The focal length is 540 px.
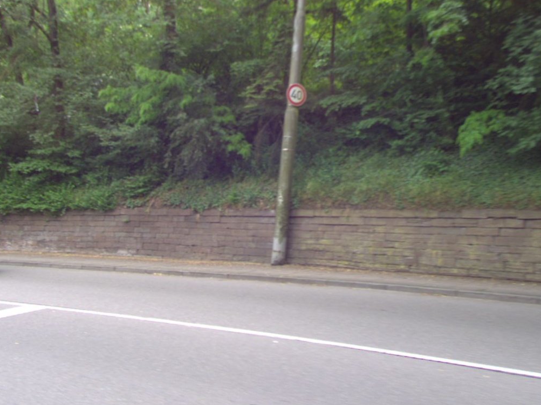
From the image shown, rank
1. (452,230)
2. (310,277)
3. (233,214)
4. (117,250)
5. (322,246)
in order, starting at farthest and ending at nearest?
(117,250), (233,214), (322,246), (452,230), (310,277)

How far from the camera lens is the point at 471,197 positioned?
42.1ft

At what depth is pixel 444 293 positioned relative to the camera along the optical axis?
9800 millimetres

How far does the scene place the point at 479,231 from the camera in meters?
12.5

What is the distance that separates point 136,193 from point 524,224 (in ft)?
38.2

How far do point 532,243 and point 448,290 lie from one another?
3286 millimetres

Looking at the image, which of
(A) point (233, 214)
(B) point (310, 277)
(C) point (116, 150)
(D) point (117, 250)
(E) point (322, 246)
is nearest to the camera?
(B) point (310, 277)

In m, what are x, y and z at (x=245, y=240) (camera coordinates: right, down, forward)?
(-0.77, 1.10, 15.93)

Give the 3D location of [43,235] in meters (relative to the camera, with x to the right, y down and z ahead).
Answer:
(-8.31, 1.15, 19.10)

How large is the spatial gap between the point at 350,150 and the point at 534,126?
504cm

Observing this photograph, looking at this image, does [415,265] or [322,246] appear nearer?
[415,265]

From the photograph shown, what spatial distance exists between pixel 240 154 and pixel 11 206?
28.6 ft

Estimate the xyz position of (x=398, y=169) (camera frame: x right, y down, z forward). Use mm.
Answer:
(3379, -841, 14652)

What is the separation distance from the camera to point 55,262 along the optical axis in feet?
50.5

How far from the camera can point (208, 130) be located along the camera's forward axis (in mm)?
16754

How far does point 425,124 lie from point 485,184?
2.63 metres

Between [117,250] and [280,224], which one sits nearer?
[280,224]

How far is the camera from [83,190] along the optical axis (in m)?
19.2

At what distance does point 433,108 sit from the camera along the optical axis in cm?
1512

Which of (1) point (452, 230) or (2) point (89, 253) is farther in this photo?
(2) point (89, 253)

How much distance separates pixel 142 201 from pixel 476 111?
34.5 ft

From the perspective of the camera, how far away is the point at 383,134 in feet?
51.1

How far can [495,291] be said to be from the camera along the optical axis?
9.42 metres
